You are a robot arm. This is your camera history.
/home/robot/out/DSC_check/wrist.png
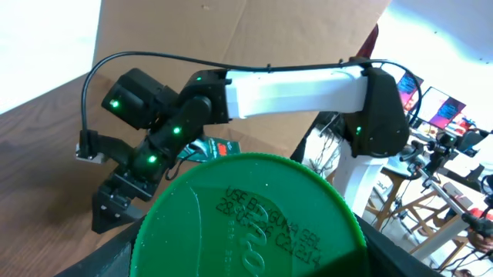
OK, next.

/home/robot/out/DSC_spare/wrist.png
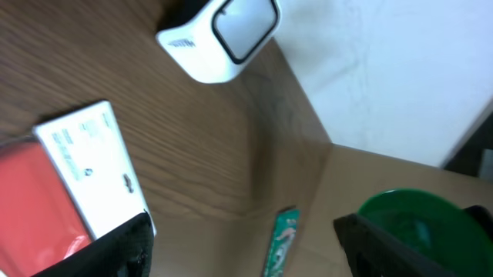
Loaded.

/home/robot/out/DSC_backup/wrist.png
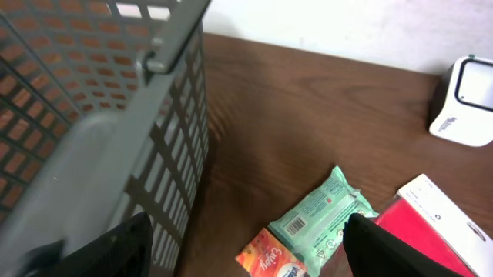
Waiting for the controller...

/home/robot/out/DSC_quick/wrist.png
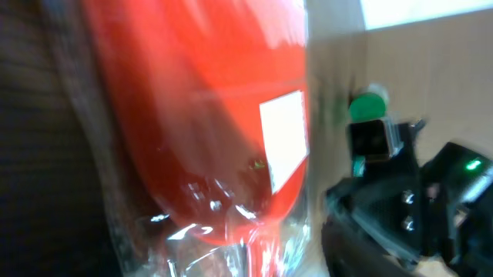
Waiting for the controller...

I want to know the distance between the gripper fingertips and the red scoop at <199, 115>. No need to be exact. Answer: 3 inches
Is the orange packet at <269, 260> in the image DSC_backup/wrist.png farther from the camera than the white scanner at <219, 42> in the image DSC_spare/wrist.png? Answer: yes
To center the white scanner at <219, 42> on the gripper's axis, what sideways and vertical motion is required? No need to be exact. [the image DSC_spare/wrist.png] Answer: left by 1 inch, then up by 2 inches
